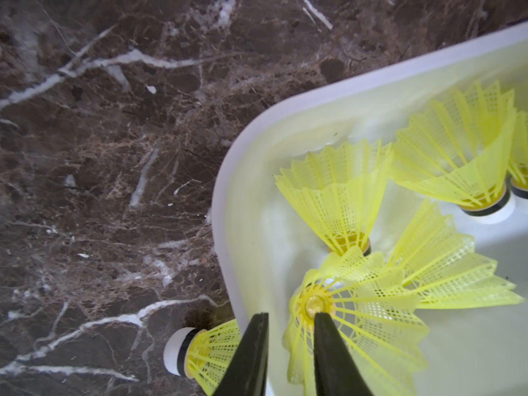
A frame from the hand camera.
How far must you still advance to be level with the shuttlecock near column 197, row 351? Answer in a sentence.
For the fingertips to be even with the shuttlecock near column 197, row 351, the arm must advance 0.021 m.
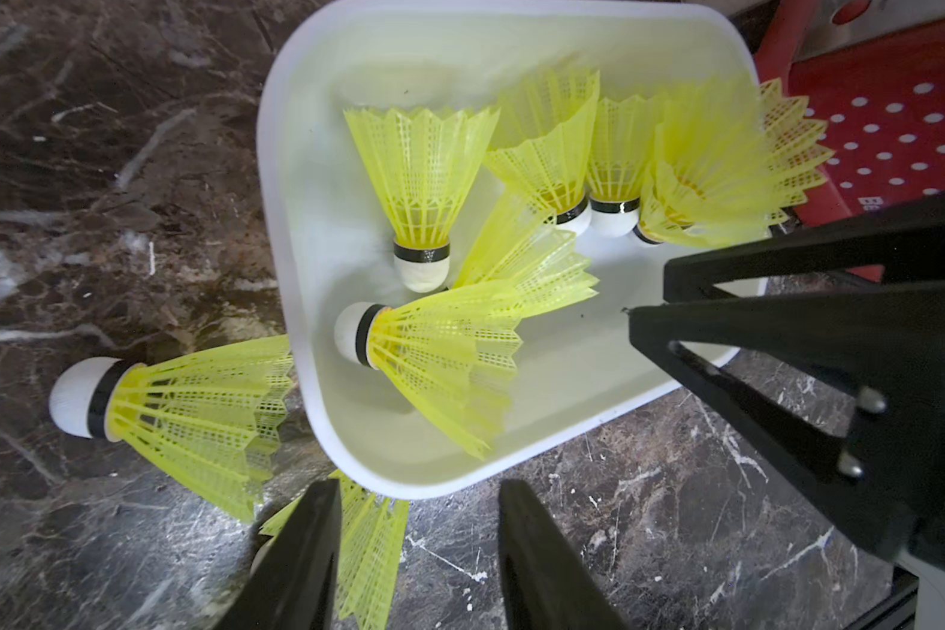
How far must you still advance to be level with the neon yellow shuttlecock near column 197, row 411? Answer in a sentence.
For the fingertips to be even with the neon yellow shuttlecock near column 197, row 411, the arm must advance 0.037 m.
